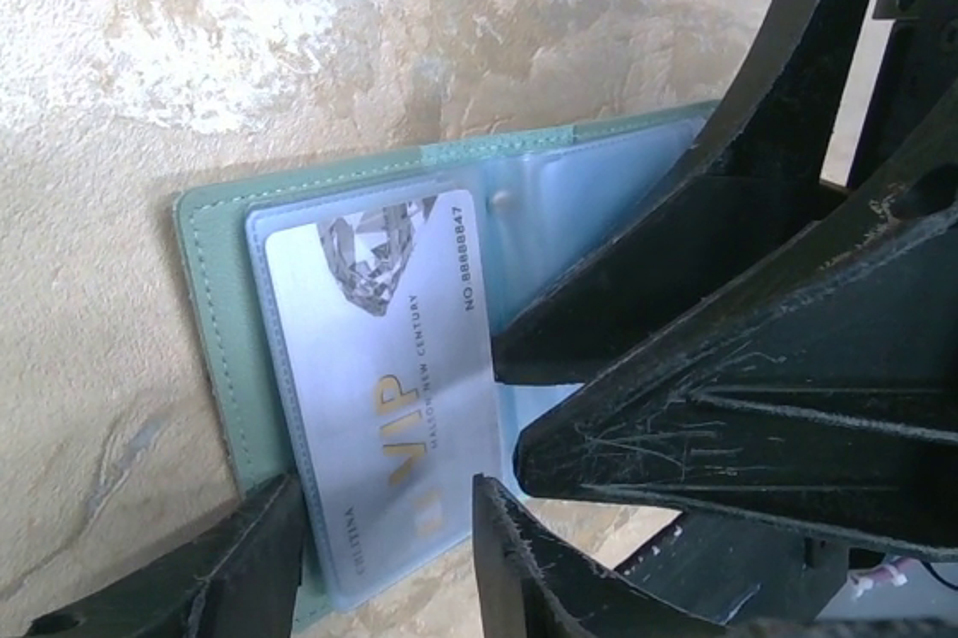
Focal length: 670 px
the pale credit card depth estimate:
14.5cm
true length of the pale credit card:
9.1cm
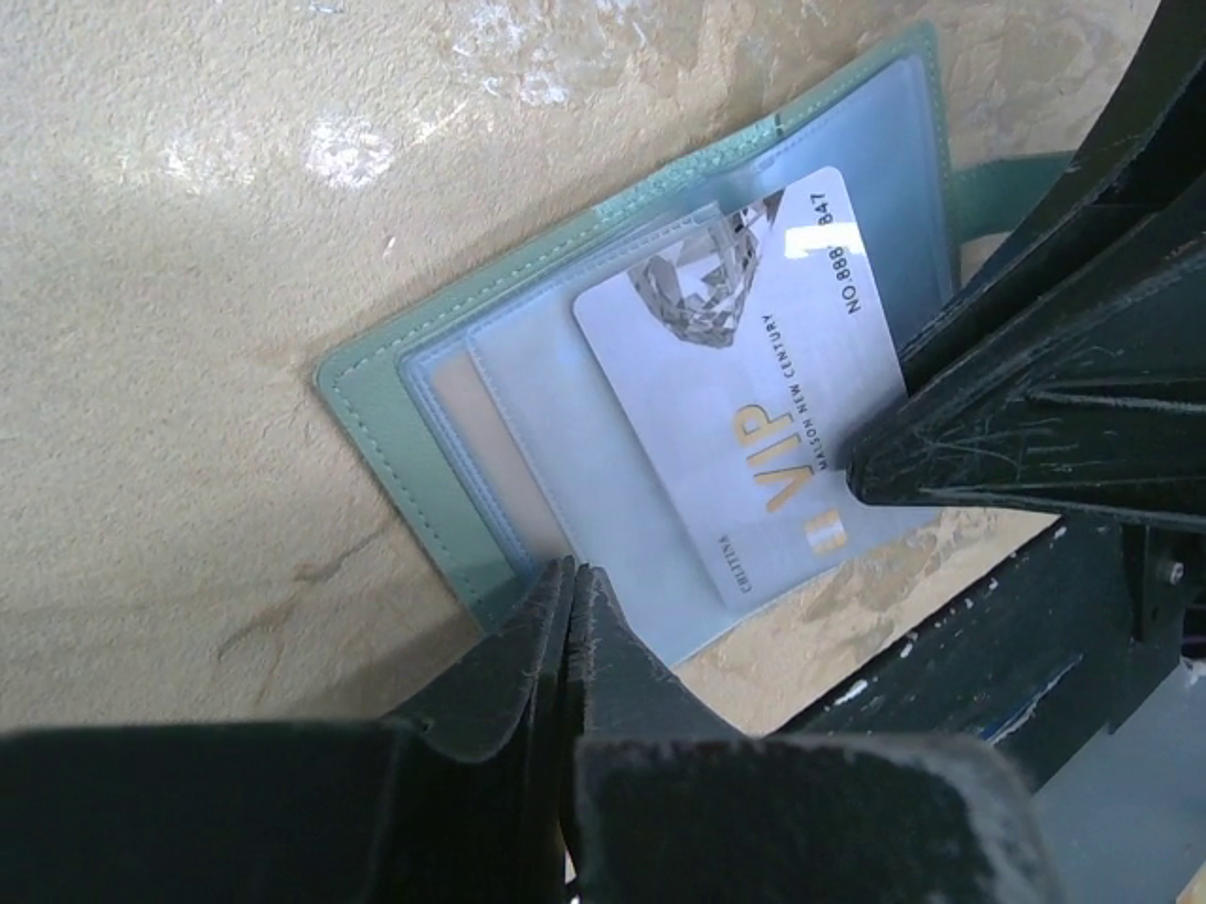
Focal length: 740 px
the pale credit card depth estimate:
14.1cm
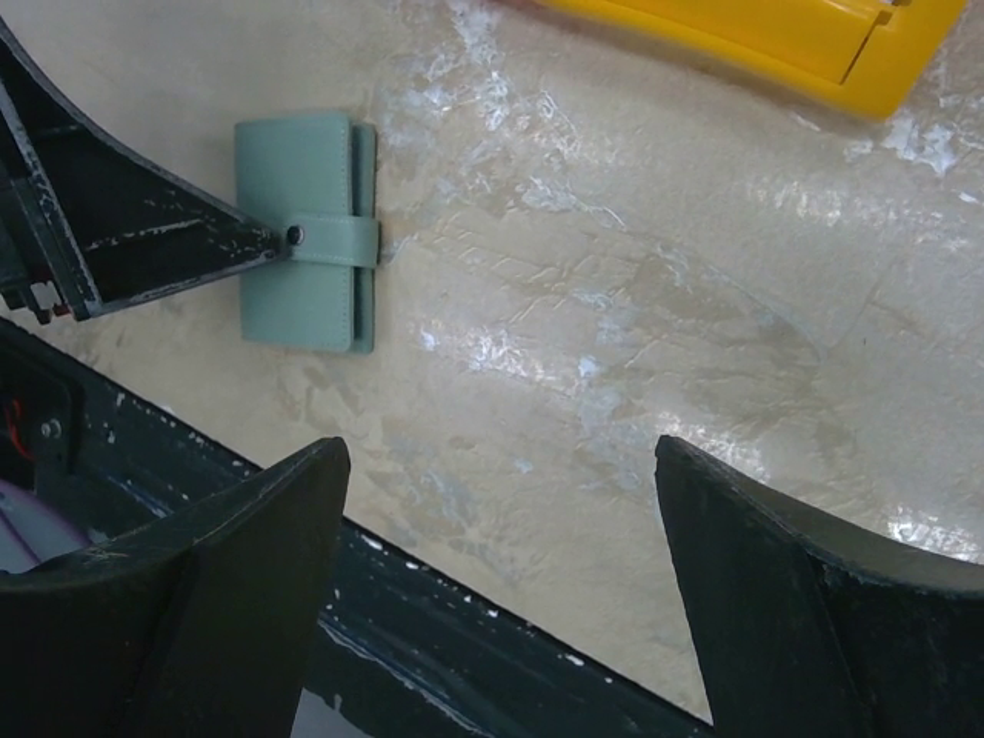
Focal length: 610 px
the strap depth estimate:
26.7cm
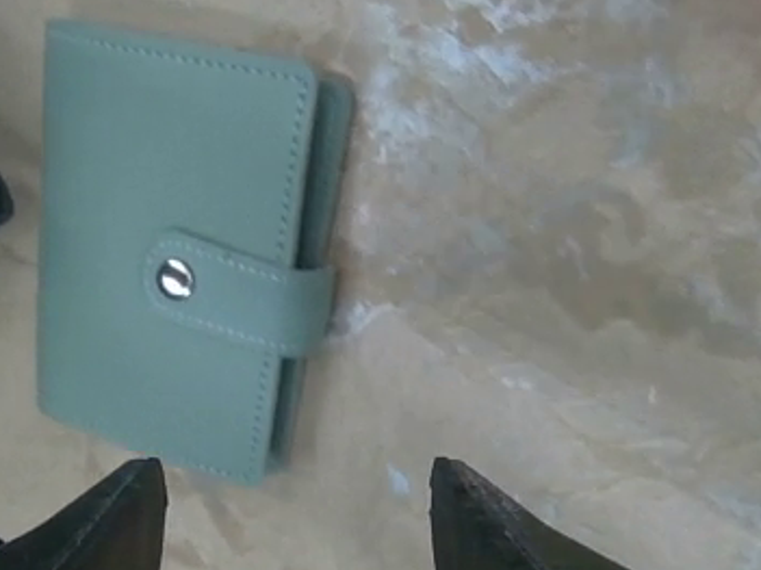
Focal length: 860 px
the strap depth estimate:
20.0cm
